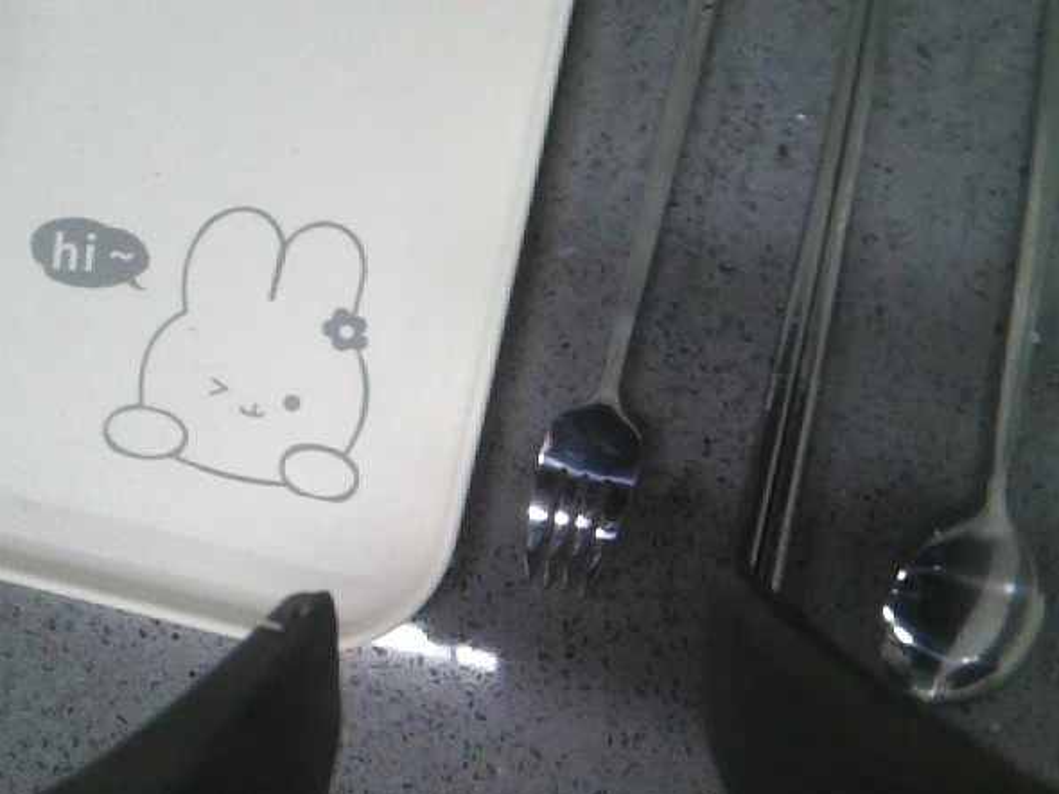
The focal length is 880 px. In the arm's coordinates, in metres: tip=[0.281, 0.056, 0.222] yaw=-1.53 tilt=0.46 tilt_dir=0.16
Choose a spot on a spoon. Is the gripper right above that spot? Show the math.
Spoon: pixel (964, 609)
Spot straight below the gripper: (555, 576)
Offset right in the image: about 0.101 m
Offset up in the image: about -0.010 m
Image right, in the arm's axes = (cos(yaw), sin(yaw)) = (cos(-1.53), sin(-1.53)) = (0.041, -0.999)
Image up, in the arm's axes = (-sin(yaw), cos(yaw)) = (0.999, 0.041)
Move = offset right * image right + offset up * image up = 0.101 * (0.041, -0.999) + (-0.010) * (0.999, 0.041) = (-0.006, -0.101) m
New position = tip + move = (0.281, 0.056) + (-0.006, -0.101) = (0.275, -0.045) m
Length of the move = sqrt((-0.006)^2 + (-0.101)^2) = 0.101 m
Lined up (within 0.02 m)? 0.101 >= 0.02, so no
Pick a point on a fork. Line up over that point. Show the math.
Fork: pixel (593, 448)
Spot straight below the gripper: (555, 576)
Offset right in the image: about 0.010 m
Offset up in the image: about 0.032 m
Image right, in the arm's axes = (cos(yaw), sin(yaw)) = (cos(-1.53), sin(-1.53)) = (0.041, -0.999)
Image up, in the arm's axes = (-sin(yaw), cos(yaw)) = (0.999, 0.041)
Move = offset right * image right + offset up * image up = 0.010 * (0.041, -0.999) + 0.032 * (0.999, 0.041) = (0.032, -0.009) m
New position = tip + move = (0.281, 0.056) + (0.032, -0.009) = (0.313, 0.047) m
Length of the move = sqrt(0.032^2 + (-0.009)^2) = 0.033 m
Lined up to begin with (within 0.02 m)? 0.033 >= 0.02, so no
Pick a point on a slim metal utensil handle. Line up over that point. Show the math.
Slim metal utensil handle: pixel (665, 133)
Spot straight below the gripper: (555, 576)
Offset right in the image: about 0.033 m
Offset up in the image: about 0.115 m
Image right, in the arm's axes = (cos(yaw), sin(yaw)) = (cos(-1.53), sin(-1.53)) = (0.041, -0.999)
Image up, in the arm's axes = (-sin(yaw), cos(yaw)) = (0.999, 0.041)
Move = offset right * image right + offset up * image up = 0.033 * (0.041, -0.999) + 0.115 * (0.999, 0.041) = (0.116, -0.028) m
New position = tip + move = (0.281, 0.056) + (0.116, -0.028) = (0.397, 0.028) m
Length of the move = sqrt(0.116^2 + (-0.028)^2) = 0.119 m
Lined up to begin with (within 0.02 m)? 0.119 >= 0.02, so no
